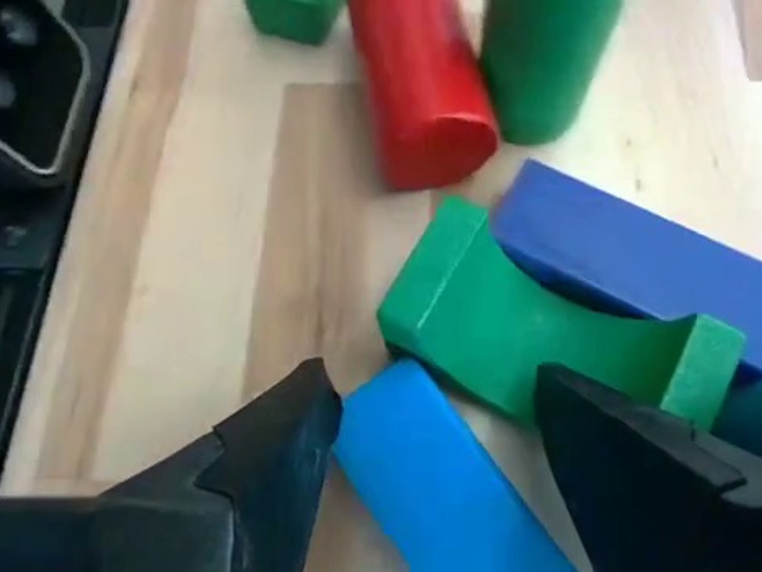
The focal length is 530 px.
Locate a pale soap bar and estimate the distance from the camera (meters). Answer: There isn't a pale soap bar in this view.
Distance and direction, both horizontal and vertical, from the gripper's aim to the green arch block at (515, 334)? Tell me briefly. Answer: That's 0.014 m to the right and 0.010 m up.
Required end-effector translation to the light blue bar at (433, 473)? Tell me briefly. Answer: Roughly 0.003 m to the left, 0.009 m down and 0.016 m back.
